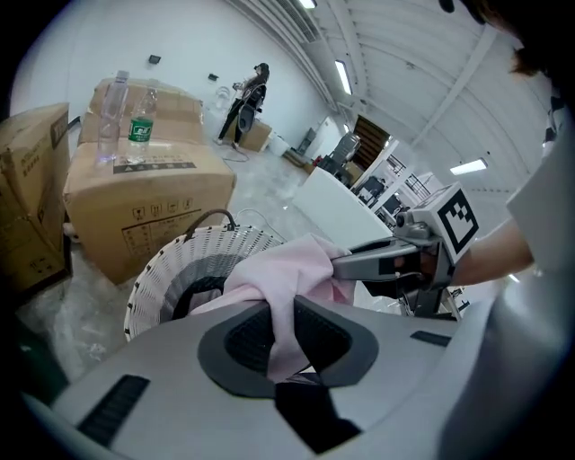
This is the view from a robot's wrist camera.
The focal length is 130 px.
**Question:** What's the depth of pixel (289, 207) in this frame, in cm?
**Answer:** About 166.8 centimetres from the camera.

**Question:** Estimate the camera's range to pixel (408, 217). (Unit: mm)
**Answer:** Close to 142 millimetres.

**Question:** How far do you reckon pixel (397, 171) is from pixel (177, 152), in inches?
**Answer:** About 204.6 inches, straight-line.

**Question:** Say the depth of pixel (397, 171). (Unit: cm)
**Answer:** About 332.0 centimetres.

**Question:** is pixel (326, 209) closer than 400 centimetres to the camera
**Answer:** yes

